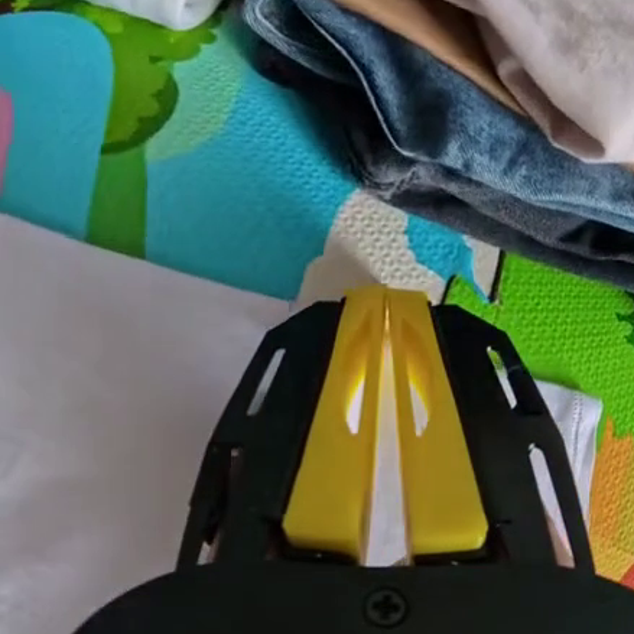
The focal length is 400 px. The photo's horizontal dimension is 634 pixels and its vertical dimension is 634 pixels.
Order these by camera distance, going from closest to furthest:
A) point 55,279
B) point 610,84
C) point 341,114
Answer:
1. point 610,84
2. point 55,279
3. point 341,114

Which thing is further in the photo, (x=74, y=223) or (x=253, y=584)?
(x=74, y=223)

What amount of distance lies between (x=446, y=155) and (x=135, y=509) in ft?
0.788

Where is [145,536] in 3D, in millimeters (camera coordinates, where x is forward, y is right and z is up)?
(181, -89, -109)

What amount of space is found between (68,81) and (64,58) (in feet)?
0.100

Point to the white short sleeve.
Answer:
[20,457]

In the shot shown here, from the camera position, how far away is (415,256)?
0.883ft

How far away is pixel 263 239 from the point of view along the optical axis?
0.248 meters

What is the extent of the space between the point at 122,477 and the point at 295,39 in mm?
272

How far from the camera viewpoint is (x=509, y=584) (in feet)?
0.148

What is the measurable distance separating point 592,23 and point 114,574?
377 millimetres

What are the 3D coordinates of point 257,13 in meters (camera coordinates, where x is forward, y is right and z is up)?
(0.214, -0.045, 0.189)

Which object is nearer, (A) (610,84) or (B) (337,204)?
(A) (610,84)

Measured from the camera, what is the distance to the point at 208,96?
0.891 ft

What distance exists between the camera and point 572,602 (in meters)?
0.041

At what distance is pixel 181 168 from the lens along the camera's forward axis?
9.84 inches

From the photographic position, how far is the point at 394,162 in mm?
228

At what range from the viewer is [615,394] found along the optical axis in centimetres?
27.2
